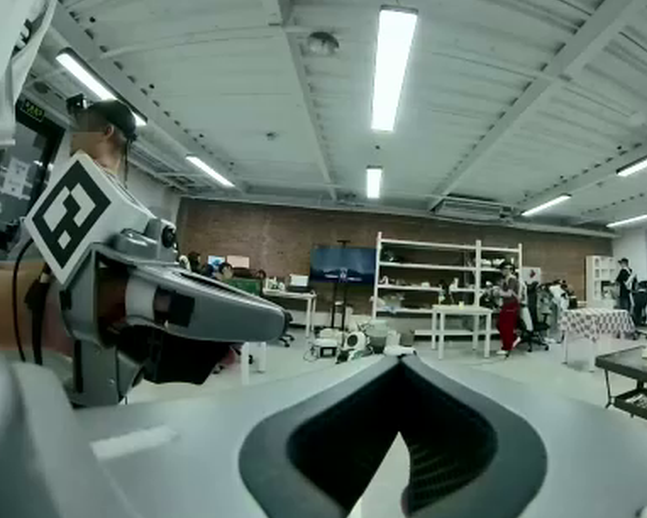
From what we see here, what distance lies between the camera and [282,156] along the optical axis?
12.175 ft

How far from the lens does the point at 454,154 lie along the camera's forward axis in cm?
274.8

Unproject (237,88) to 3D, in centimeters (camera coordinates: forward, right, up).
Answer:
(239.4, -97.5, 169.1)

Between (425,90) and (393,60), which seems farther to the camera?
(425,90)

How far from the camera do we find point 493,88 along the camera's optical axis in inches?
62.07

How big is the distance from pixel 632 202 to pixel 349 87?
5080 mm

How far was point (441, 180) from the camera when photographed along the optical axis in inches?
138.85

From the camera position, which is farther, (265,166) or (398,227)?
(398,227)

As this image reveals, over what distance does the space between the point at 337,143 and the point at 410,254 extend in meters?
2.557

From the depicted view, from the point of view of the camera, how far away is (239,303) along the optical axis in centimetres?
16.3

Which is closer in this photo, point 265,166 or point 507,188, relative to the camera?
point 507,188

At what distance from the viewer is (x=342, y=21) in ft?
4.664

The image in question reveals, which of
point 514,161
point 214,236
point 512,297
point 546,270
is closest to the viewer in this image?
point 514,161

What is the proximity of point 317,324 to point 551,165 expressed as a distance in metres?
4.746

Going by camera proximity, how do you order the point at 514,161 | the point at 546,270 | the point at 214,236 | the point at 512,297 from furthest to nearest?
1. the point at 214,236
2. the point at 546,270
3. the point at 512,297
4. the point at 514,161

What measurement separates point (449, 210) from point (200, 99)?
4259 millimetres

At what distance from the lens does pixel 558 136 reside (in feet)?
5.862

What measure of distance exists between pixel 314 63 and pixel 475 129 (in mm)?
1761

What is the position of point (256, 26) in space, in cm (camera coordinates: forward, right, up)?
(159.3, -64.7, 173.7)

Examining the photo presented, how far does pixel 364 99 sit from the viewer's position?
2.192m

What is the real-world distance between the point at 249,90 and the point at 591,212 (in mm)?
6011

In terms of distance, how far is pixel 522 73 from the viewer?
130.4 cm

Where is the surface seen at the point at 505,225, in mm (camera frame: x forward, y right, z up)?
(4147, 3521, 610)
